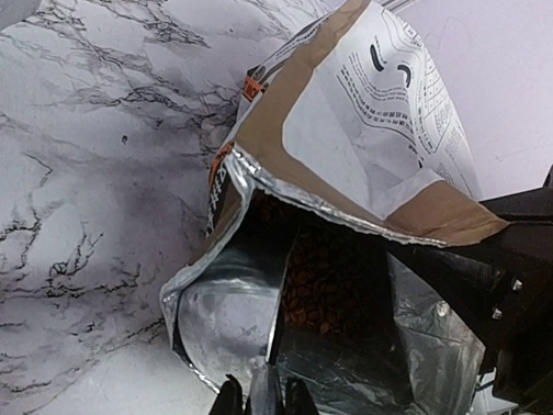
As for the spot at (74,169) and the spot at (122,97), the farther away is the spot at (122,97).
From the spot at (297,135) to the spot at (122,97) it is 12.8 cm.
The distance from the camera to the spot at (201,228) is 21.9 cm.
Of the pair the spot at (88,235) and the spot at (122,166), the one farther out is the spot at (122,166).
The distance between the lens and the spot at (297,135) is 13.4 cm.
